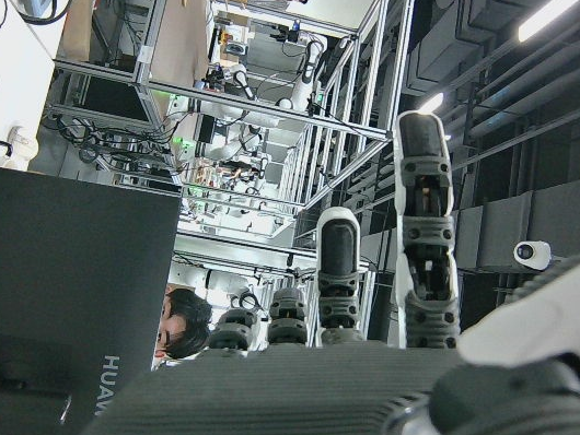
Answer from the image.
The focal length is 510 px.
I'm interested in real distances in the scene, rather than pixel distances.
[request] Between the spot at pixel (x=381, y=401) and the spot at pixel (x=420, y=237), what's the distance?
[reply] About 9.8 cm.
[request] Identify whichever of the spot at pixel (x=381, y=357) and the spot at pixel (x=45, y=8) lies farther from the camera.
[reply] The farther one is the spot at pixel (x=45, y=8).
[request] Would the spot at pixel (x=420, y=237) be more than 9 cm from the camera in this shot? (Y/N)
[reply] Y.
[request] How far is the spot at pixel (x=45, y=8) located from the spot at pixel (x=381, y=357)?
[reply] Approximately 117.9 cm.
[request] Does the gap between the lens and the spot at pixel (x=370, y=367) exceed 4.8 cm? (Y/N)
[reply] Y.
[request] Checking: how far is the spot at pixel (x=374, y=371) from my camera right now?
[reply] Its depth is about 8.5 cm.
